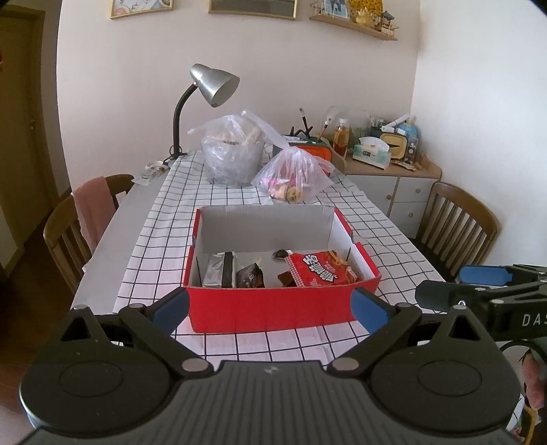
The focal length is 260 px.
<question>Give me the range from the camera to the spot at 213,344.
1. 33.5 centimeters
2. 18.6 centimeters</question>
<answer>1</answer>
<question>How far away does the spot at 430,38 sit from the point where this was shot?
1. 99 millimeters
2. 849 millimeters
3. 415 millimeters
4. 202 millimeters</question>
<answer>2</answer>
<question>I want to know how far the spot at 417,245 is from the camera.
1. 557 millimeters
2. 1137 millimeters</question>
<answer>2</answer>
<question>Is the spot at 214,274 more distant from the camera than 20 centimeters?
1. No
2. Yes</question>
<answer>2</answer>
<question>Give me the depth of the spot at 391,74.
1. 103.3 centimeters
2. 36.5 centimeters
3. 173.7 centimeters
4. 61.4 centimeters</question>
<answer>1</answer>
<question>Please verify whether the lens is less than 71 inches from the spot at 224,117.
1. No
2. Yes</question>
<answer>2</answer>
